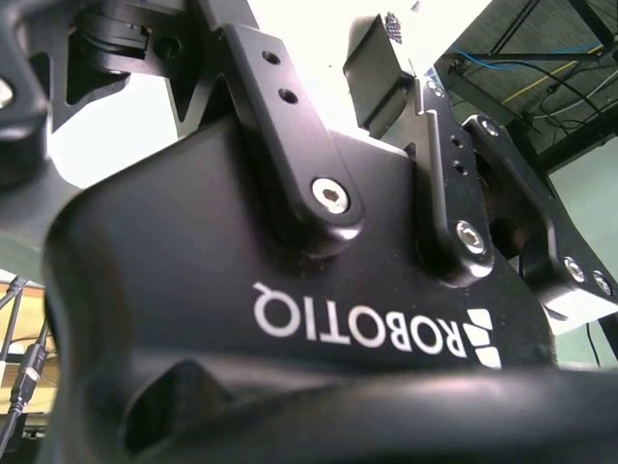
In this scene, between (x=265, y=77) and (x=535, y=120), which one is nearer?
(x=265, y=77)

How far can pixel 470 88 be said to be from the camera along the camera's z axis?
124.5 centimetres

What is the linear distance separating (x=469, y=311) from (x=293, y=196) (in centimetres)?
5.0

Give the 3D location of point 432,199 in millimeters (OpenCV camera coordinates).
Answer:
(31, -8, 95)

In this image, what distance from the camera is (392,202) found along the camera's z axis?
96 millimetres

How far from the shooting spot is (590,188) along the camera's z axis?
1.223m

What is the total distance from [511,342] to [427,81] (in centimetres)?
9.4

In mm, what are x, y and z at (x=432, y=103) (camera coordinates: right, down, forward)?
(42, -43, 128)

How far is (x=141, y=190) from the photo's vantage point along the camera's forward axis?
0.068 meters

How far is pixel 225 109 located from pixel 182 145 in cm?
2.7

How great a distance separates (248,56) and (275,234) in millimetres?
45

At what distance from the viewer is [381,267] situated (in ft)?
0.272

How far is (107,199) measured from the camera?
0.064m

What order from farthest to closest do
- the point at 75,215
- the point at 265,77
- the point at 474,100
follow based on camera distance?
the point at 474,100, the point at 265,77, the point at 75,215

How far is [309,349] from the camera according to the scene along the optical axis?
0.214 feet

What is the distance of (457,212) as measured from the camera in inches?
3.71

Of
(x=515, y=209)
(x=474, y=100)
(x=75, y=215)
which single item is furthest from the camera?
(x=474, y=100)

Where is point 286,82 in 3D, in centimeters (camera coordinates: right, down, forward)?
(-0.5, -3.5, 9.1)

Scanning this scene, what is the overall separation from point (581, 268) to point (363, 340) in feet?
0.274

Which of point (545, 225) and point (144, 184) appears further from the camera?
point (545, 225)

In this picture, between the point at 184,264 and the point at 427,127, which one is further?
the point at 427,127

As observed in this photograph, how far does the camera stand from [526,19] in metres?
1.054

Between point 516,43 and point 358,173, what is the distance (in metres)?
1.283
